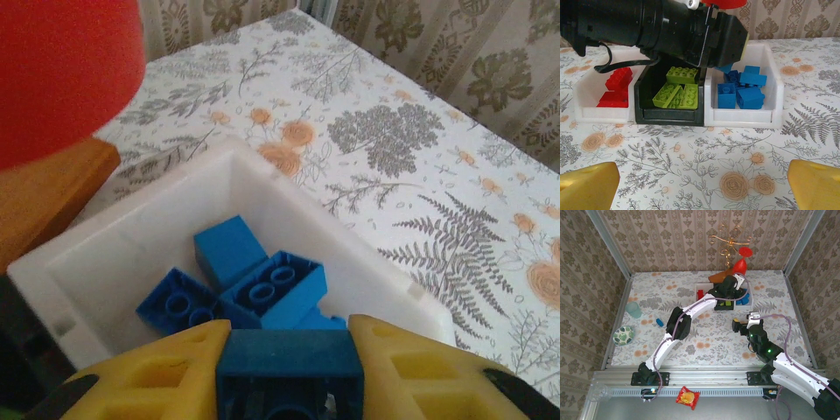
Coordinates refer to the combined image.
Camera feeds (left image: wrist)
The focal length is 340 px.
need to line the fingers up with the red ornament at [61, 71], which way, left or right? left
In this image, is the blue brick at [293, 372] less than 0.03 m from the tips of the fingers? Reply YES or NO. YES.
